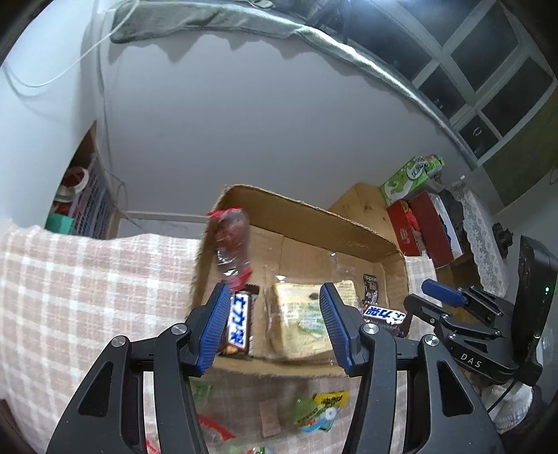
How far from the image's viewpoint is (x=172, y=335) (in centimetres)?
7.0

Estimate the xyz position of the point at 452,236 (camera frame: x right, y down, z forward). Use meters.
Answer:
(0.796, 0.020, 0.718)

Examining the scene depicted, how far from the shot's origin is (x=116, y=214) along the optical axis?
76.8 centimetres

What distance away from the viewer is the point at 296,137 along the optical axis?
1.977 feet

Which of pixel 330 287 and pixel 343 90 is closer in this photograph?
pixel 330 287

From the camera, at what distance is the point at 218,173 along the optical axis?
70.4 centimetres

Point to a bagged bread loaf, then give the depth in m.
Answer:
[300, 314], 0.204 m

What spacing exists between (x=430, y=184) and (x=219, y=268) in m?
0.902

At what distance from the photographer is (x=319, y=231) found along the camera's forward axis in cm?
26.7

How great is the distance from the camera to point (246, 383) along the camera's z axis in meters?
0.186

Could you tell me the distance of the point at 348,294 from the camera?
233 mm

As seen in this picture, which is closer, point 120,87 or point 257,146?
point 120,87

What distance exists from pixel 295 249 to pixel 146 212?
2.717 feet

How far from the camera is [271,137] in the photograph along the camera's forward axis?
594 millimetres

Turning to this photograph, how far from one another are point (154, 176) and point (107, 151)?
0.205 metres

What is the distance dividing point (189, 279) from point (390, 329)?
0.796 feet

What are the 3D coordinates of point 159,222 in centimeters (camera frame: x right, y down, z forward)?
(-54.3, -4.3, 90.6)

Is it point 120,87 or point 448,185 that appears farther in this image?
point 448,185

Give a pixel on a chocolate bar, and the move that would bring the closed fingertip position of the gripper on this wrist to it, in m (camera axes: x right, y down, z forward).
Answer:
(241, 321), offset (-0.032, 0.050, 0.058)

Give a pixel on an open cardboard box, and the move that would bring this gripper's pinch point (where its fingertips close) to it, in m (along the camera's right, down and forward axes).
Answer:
(307, 224), offset (0.039, -0.045, 0.127)
